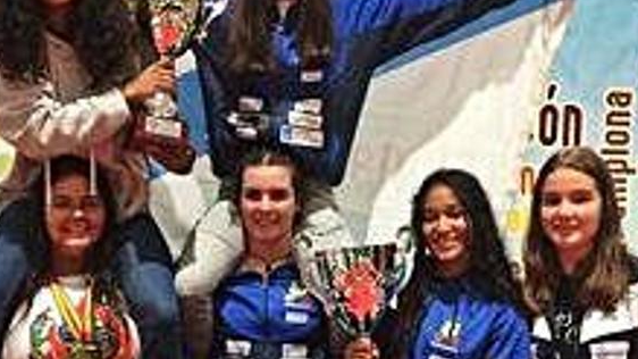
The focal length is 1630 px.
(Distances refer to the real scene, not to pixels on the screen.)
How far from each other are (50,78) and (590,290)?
110cm

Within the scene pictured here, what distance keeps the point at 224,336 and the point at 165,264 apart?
0.19m

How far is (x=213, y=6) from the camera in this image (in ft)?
10.9

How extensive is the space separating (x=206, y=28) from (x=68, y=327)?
0.66m

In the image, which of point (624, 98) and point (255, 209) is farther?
point (624, 98)

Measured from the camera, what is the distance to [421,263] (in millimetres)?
3326

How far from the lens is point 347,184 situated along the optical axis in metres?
3.61

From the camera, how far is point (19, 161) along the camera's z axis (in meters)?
3.13

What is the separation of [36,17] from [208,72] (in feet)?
1.32

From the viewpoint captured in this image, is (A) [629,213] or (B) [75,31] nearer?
(B) [75,31]

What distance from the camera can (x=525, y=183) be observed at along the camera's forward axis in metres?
3.92

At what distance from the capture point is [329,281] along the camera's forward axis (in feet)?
10.4

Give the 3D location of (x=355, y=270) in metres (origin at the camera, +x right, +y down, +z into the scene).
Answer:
(0.07, 0.18, 3.20)

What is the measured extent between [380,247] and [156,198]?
1.70 feet

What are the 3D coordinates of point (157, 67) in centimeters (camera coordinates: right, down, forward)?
(-31, -21, 308)

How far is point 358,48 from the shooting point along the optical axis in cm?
333

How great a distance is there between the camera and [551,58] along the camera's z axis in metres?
3.77

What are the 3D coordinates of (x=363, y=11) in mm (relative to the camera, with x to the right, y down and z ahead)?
(93, -347, 3383)

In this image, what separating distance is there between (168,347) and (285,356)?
24 cm

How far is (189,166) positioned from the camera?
3.41 metres

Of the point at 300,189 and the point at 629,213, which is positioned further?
the point at 629,213
